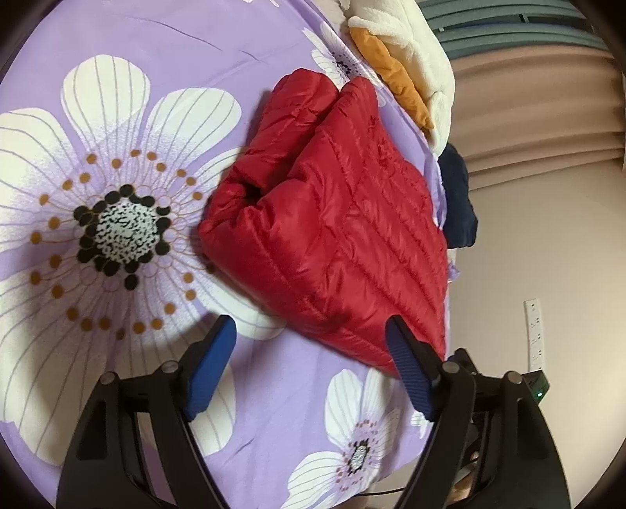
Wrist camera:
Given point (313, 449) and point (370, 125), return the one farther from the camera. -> Point (370, 125)
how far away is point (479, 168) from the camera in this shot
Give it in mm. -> 1159 mm
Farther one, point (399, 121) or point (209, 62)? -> Point (399, 121)
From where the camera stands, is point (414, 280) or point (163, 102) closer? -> Point (163, 102)
